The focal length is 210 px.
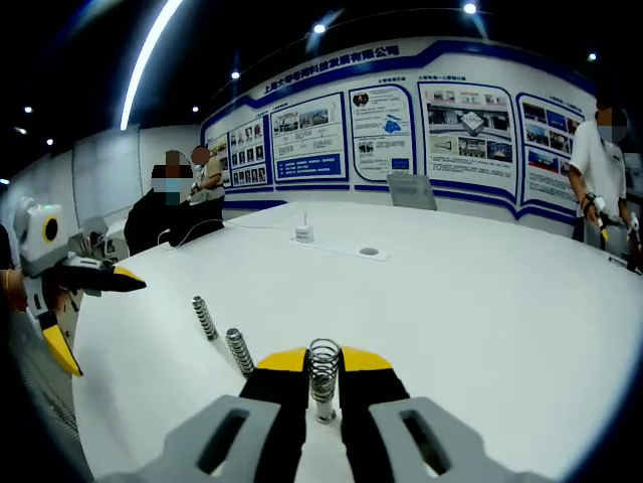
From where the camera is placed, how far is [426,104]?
1507mm

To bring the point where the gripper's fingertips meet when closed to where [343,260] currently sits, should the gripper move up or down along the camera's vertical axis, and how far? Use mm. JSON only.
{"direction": "up", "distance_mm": 39}

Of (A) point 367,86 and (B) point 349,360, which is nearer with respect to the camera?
(B) point 349,360

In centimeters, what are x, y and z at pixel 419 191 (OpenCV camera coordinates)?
(66.8, -40.5, 135.7)

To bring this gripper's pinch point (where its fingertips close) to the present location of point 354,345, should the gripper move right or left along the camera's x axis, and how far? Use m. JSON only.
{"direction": "right", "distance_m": 0.027}

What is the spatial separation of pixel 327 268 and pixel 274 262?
11.4cm

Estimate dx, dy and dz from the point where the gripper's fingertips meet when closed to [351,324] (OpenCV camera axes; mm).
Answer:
(27, 30, 119)

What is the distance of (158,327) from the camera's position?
22.2 cm

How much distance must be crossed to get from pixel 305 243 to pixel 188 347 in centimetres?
37.5

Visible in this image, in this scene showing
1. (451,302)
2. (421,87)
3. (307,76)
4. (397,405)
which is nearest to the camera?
(397,405)

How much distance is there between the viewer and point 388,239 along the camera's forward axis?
0.53 metres

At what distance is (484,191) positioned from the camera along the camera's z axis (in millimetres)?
1522

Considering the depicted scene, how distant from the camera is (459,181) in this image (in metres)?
1.64

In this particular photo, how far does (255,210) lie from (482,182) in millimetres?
3350

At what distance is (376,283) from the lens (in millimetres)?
332

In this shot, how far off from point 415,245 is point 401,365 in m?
0.36

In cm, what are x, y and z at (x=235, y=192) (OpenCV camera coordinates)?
(-169.6, -106.1, 365.1)

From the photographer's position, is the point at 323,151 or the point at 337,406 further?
the point at 323,151

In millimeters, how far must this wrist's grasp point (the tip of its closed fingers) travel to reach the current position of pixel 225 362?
139

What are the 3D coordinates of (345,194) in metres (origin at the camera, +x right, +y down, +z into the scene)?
(0.234, -0.637, 2.430)

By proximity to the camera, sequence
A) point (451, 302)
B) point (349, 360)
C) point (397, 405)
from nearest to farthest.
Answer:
point (397, 405) → point (349, 360) → point (451, 302)

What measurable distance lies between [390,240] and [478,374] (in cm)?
40.2

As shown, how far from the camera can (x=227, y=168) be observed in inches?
139.14

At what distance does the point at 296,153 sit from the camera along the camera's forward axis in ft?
8.45

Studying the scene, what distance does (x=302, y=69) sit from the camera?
2.03m

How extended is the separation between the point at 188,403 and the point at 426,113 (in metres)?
2.31
